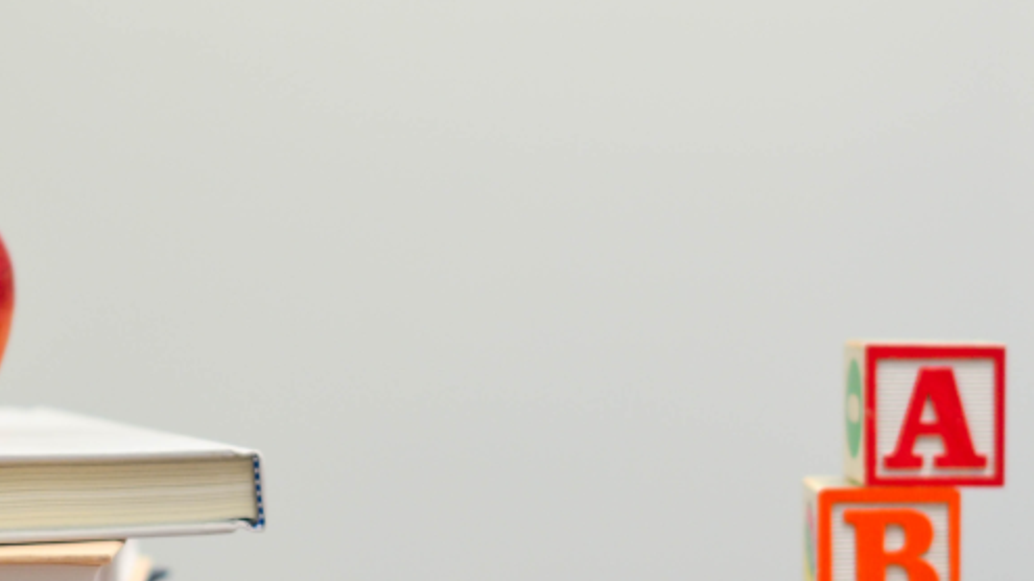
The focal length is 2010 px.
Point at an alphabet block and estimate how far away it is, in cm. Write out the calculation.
Pixel: (924, 414)
Opposite edges: (847, 408), (1003, 421)
Size in the image = √((1003 - 847)² + (421 - 408)²) = 157 px
Real size ≈ 4.9 cm
Depth = focal length · real size / size in the image = 2010 · 4.9 / 157 = 62.7 cm
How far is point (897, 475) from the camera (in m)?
0.633
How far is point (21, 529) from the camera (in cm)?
59.7
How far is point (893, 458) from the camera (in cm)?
63.3
